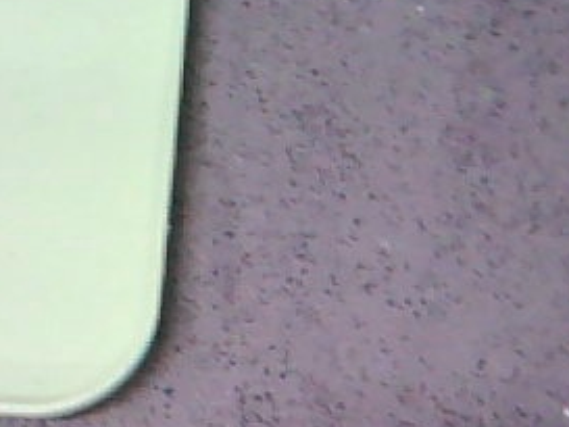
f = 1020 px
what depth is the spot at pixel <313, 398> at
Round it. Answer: 0.30 m
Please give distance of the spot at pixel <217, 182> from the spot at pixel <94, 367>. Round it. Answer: 0.08 m
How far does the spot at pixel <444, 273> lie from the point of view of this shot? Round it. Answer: 0.32 m
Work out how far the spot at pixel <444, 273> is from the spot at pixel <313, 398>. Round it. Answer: 0.06 m
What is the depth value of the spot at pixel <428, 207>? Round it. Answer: 0.33 m
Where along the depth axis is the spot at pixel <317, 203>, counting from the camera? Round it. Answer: 0.33 m
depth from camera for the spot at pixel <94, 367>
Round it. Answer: 0.30 m
